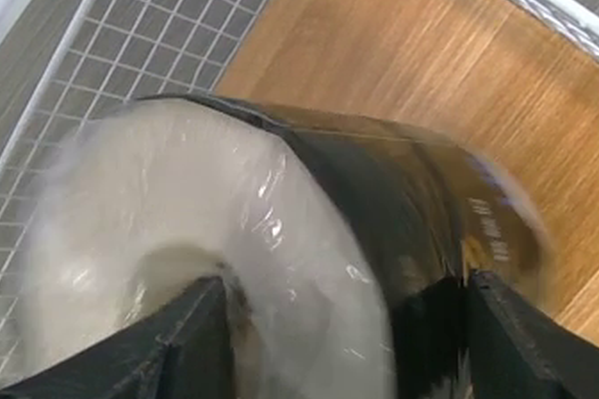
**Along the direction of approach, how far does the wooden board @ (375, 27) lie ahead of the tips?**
Roughly 13.7 centimeters.

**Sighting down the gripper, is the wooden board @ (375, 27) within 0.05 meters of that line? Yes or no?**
Yes

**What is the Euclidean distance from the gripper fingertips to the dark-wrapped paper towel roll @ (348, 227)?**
Approximately 3.6 centimeters.

